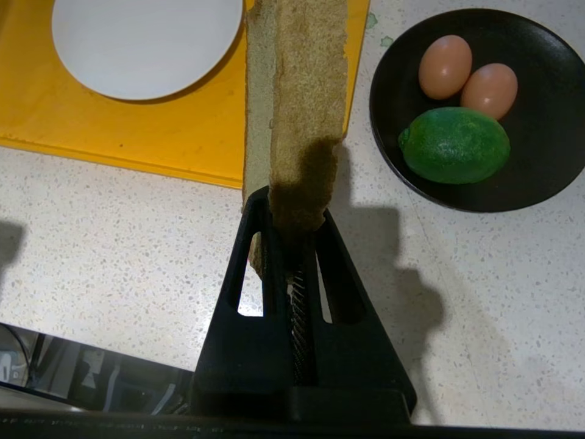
Prompt: How far away does the yellow tray sit from the point where this was shot?
(A) 0.423m
(B) 0.108m
(C) 0.214m
(D) 0.055m
Response: A

Prompt: how wide the egg at (446, 61) is?
(A) 0.043m
(B) 0.020m
(C) 0.094m
Response: A

